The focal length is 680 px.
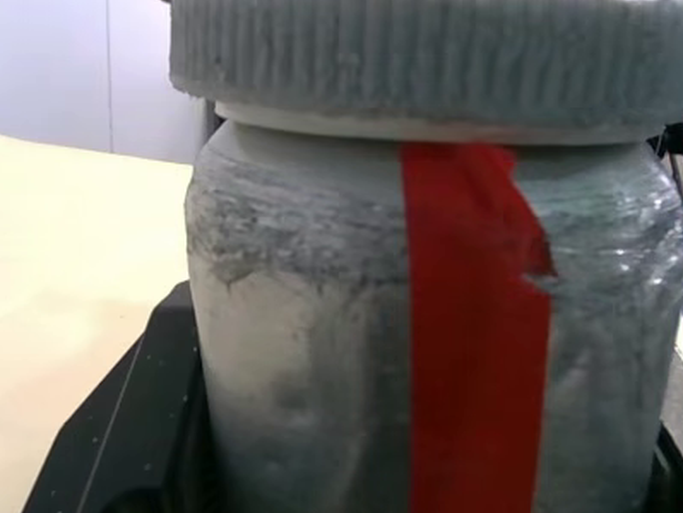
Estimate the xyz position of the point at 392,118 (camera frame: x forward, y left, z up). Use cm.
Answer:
(5.7, -0.4, 1.2)

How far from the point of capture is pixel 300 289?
0.057 meters

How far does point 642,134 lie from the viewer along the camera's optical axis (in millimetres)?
60

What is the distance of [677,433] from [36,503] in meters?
0.059

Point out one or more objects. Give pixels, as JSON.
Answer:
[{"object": "grey ribbed lid", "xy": [442, 40]}]

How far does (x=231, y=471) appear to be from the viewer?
6.5cm

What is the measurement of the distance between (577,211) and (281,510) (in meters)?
0.038

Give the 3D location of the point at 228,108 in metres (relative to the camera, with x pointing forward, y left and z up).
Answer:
(0.061, 0.010, 0.014)

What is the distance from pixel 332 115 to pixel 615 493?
43 millimetres

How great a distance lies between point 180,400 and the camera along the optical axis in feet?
0.208

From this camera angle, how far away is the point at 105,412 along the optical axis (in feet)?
0.208

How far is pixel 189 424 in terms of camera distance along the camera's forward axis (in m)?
0.061

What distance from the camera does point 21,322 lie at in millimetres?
382

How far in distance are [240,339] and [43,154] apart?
79.0 centimetres

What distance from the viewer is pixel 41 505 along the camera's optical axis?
0.189ft
